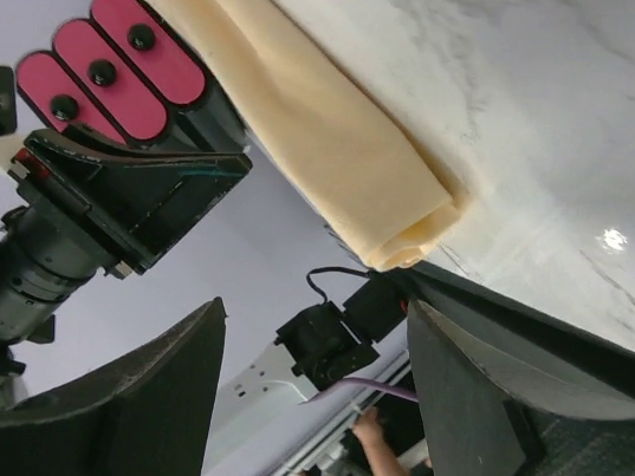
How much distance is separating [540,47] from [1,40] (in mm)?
855

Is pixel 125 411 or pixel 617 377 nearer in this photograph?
pixel 125 411

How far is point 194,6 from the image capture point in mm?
221

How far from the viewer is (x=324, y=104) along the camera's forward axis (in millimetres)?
198

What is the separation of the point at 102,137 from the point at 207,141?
30.7cm

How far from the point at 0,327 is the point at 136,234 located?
0.379 ft

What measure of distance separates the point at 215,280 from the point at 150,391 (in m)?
0.75

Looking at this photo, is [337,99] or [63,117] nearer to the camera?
[337,99]

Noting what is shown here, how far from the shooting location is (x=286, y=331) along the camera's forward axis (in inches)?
20.59

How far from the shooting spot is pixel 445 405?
0.11 m

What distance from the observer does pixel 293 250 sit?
0.84 metres

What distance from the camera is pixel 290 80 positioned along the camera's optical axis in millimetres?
205

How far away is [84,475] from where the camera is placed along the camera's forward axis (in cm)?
6.2

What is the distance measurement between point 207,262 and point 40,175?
554 mm

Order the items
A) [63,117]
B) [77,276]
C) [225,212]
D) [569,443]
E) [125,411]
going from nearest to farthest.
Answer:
[569,443]
[125,411]
[77,276]
[63,117]
[225,212]

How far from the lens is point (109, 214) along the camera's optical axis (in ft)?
0.89

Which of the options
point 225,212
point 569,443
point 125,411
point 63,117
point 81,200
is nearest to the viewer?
point 569,443

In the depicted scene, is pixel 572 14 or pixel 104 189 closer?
pixel 572 14

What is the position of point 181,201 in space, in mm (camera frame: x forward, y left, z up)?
(284, 83, 22)

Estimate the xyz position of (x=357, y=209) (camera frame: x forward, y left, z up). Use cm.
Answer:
(18.5, -1.6, 1.1)

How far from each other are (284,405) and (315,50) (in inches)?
15.68

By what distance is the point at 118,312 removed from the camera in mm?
795

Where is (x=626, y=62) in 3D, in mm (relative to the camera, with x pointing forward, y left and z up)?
(80, -54, 31)
